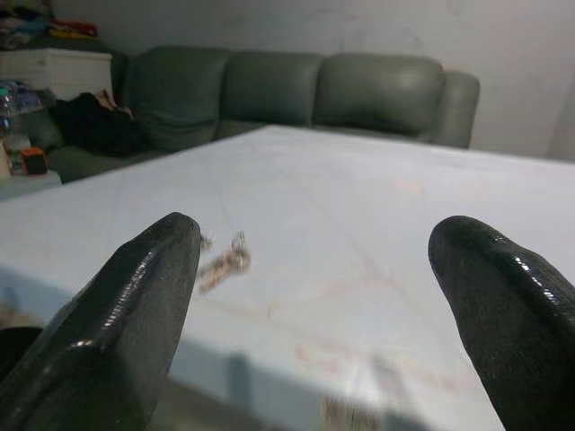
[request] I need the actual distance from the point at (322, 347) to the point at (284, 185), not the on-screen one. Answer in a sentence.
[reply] The real-world distance between the point at (322, 347) and the point at (284, 185) is approximately 311 mm.
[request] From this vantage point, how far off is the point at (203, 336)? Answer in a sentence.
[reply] The distance from the camera to the point at (203, 336) is 219 mm.
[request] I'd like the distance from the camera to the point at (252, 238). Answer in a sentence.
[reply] Along the camera's viewing axis, the point at (252, 238) is 344 mm out.
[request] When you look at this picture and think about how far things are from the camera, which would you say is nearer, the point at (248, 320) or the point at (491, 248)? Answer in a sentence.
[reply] Comparing the point at (248, 320) with the point at (491, 248), the nearer to the camera is the point at (491, 248).
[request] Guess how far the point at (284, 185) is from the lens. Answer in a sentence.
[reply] Measured from the camera, the point at (284, 185) is 506 mm away.
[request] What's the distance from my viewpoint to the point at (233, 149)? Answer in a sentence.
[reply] Looking through the camera, the point at (233, 149) is about 703 mm away.
